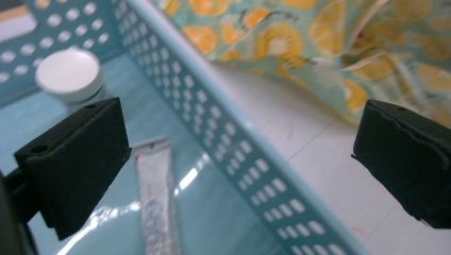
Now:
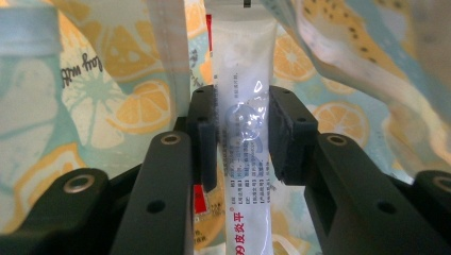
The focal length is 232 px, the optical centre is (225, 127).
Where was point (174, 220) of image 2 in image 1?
on the gripper
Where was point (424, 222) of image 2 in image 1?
on the gripper
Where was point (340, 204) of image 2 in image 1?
on the gripper
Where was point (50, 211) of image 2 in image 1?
on the gripper
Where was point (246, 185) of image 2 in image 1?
out of view
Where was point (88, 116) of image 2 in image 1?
out of view
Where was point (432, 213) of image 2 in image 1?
on the gripper
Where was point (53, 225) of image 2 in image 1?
on the gripper
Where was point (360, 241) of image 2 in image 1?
on the gripper
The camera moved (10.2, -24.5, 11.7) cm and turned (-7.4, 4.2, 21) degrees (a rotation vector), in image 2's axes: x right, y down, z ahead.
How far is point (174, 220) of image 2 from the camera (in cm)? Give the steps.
Same point in image 1: it moves with the camera, so can't triangulate
Depth ≈ 4.8 cm
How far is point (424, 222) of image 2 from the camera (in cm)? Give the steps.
Same point in image 1: it moves with the camera, so can't triangulate
Depth ≈ 4.8 cm
